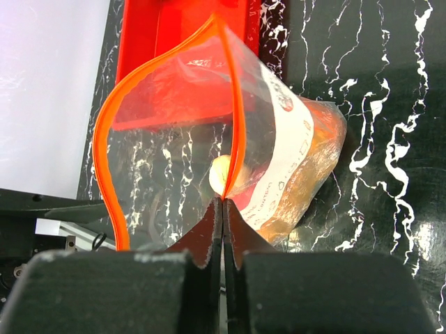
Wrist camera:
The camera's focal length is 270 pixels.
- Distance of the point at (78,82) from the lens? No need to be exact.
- 72 cm
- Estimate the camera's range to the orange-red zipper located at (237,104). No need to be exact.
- 13 cm
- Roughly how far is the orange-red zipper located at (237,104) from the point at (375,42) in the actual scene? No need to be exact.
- 31 cm
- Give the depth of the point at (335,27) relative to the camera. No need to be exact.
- 38 cm
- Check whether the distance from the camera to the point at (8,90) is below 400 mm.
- nope
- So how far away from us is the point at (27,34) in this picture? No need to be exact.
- 63 cm
